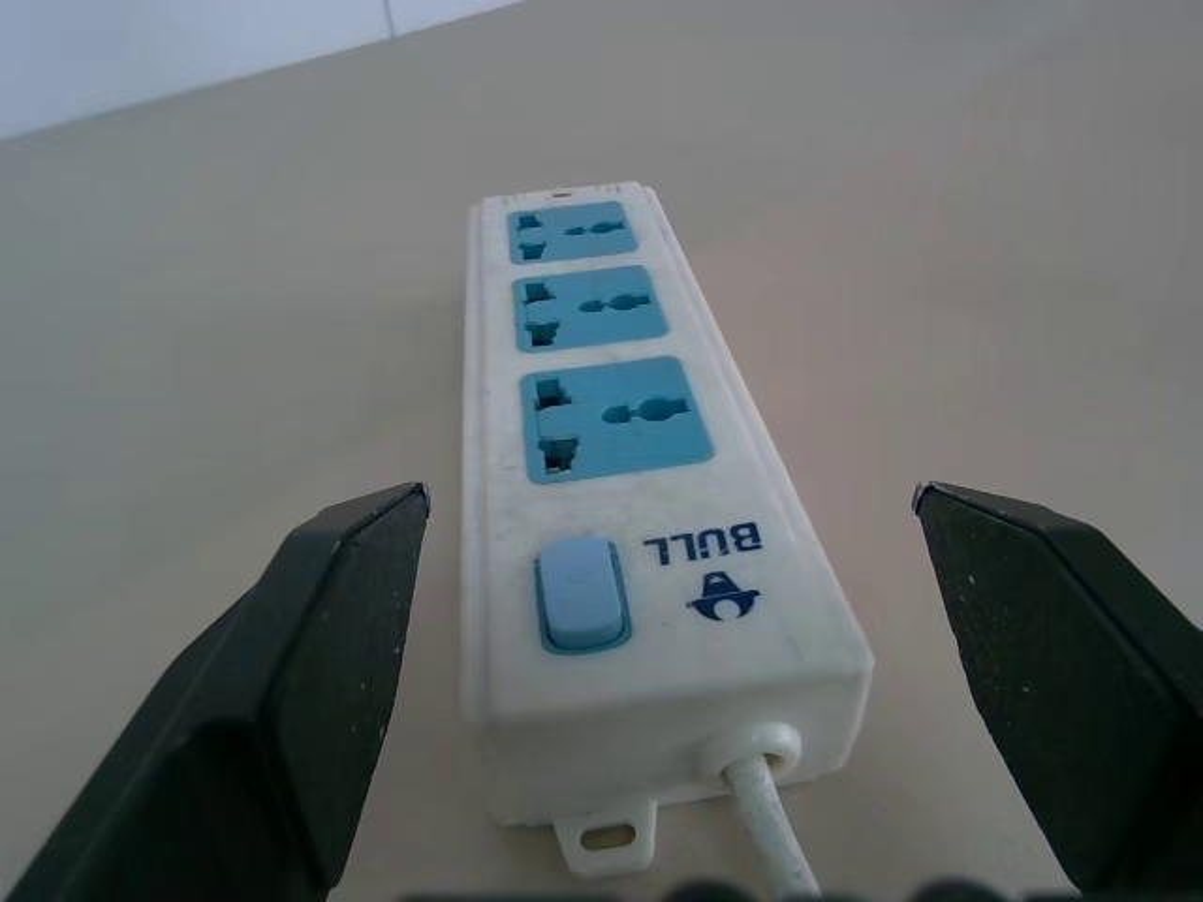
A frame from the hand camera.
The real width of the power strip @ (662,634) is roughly 2.2 inches.
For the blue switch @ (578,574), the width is 0.4 inches.
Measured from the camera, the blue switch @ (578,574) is 4.0 inches away.
